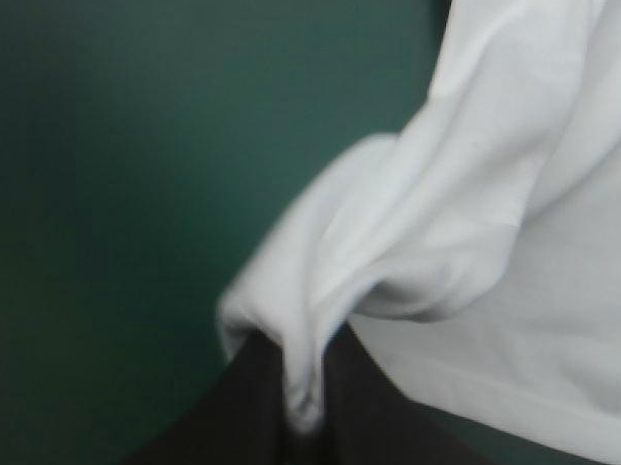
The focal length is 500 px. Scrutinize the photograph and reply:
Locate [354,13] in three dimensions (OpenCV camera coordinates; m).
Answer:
(0.025, -0.126, 0.286)

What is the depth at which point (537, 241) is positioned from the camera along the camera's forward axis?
9.69 inches

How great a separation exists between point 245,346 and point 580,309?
0.664 feet

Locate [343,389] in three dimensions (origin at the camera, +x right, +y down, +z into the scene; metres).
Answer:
(0.005, 0.025, 0.082)

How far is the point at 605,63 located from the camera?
0.795 feet

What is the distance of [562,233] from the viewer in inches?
9.66

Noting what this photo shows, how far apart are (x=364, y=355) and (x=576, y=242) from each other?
193 millimetres

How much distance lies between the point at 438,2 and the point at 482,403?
213 millimetres

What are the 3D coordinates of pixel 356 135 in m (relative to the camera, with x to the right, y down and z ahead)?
(0.025, -0.053, 0.273)

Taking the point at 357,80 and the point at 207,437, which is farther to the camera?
the point at 357,80

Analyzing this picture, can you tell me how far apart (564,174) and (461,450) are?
20.6 centimetres

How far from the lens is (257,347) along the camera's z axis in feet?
0.312

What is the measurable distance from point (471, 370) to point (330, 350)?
0.174 metres

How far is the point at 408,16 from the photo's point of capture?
282mm

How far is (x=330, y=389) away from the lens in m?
0.084

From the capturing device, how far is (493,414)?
9.57 inches

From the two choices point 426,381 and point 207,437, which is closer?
point 207,437

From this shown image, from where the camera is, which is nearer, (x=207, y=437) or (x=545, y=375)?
(x=207, y=437)

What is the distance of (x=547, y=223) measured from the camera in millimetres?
246

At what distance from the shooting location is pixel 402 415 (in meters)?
0.075

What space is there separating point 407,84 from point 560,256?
0.117 meters
